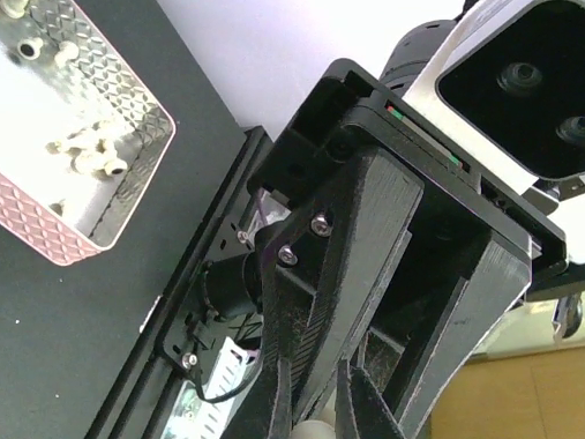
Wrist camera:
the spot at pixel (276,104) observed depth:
68.8 cm
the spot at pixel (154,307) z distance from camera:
43.3 cm
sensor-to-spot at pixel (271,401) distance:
7.2 cm
